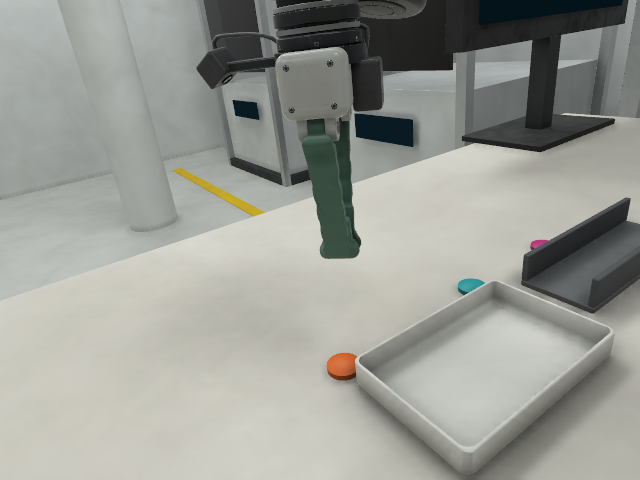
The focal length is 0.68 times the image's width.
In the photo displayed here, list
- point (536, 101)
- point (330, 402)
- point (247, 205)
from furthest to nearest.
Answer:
point (247, 205) → point (536, 101) → point (330, 402)

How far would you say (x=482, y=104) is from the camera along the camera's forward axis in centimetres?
219.9

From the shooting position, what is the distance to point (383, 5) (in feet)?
1.12

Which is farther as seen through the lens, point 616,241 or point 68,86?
point 68,86

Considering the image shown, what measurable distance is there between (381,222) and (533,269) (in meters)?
0.30

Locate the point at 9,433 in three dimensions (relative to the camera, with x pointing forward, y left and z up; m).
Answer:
(0.430, 0.305, -0.190)

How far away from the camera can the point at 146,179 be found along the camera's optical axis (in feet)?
10.22

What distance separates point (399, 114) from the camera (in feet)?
8.20

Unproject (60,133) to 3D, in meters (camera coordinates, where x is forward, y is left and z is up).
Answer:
(4.677, 2.772, 1.137)

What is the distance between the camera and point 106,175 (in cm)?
500.5

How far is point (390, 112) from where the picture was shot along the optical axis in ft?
8.38

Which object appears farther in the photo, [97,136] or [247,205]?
[97,136]

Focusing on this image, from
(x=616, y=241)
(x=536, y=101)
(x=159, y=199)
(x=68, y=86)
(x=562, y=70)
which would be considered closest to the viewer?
(x=616, y=241)

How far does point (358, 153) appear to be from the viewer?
293.3cm

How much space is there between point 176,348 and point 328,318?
0.19 metres

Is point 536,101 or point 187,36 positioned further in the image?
point 187,36

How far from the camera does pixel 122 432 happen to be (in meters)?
0.41

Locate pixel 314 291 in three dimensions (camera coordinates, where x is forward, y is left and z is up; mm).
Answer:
(606, 8, -71)

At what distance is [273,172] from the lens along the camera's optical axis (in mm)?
4037

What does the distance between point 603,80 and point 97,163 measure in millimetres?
4831

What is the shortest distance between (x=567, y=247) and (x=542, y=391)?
29.3 cm

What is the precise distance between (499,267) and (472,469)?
337 millimetres

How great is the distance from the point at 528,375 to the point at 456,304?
0.11 metres
